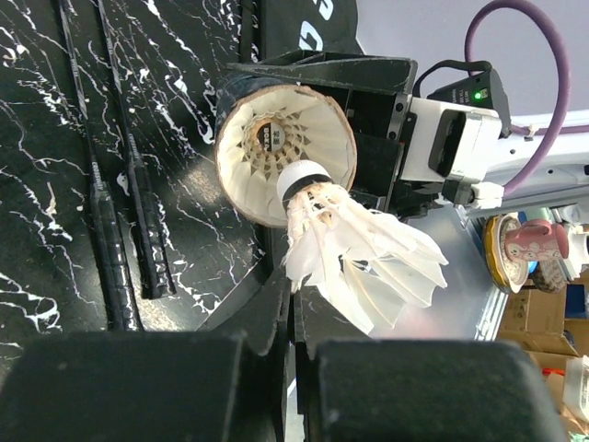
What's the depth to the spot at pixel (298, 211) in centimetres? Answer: 16.6 cm
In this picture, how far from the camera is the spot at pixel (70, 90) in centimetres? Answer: 39.9 cm
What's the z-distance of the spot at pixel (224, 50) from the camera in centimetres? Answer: 53.6 cm
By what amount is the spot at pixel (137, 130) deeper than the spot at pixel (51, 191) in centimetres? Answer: 6.5 cm
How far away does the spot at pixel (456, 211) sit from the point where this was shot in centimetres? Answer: 90.1 cm
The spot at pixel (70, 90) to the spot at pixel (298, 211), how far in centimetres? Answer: 37.4 cm
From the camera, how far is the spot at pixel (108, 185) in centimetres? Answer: 38.8 cm
